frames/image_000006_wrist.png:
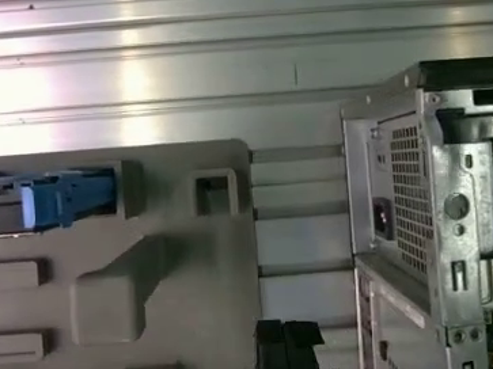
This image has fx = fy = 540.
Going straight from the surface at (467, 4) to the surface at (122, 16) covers 24.5 centimetres.
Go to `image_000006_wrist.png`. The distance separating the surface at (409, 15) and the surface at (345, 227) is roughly 15.7 centimetres.
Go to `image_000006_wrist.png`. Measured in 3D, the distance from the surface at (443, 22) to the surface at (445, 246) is 22.7 centimetres.
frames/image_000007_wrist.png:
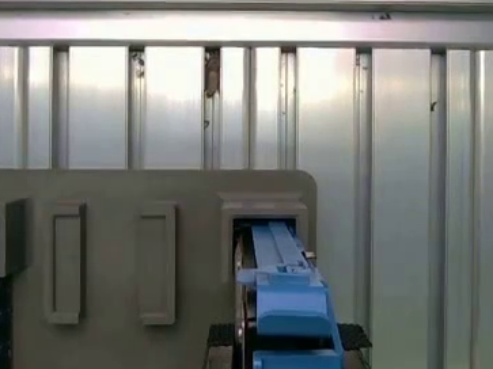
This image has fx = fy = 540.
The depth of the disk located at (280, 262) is 17.1 centimetres.
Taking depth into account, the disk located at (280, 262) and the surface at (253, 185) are 11.0 centimetres apart.
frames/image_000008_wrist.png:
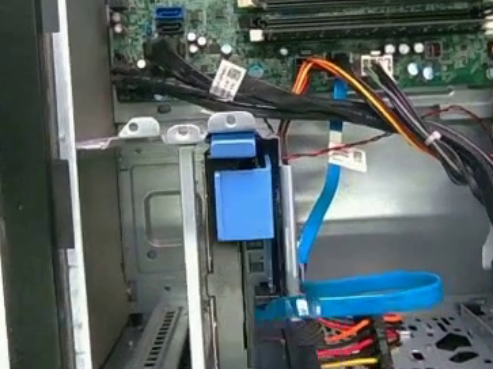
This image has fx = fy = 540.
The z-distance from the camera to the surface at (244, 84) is 26.9 centimetres.
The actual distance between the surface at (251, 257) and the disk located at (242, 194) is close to 2.5 centimetres.
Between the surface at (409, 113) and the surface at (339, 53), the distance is 6.4 centimetres.
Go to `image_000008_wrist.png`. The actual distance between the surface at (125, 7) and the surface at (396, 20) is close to 16.7 centimetres.
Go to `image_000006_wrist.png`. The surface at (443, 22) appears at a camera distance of 37.4 centimetres.
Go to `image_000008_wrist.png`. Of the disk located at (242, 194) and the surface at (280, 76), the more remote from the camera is the surface at (280, 76).
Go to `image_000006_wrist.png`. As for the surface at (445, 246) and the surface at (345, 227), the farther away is the surface at (345, 227).
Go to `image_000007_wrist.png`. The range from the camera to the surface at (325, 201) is 28.6 centimetres.
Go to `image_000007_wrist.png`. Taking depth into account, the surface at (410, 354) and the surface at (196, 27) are 20.8 centimetres apart.
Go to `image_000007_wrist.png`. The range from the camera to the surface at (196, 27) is 27.9 centimetres.
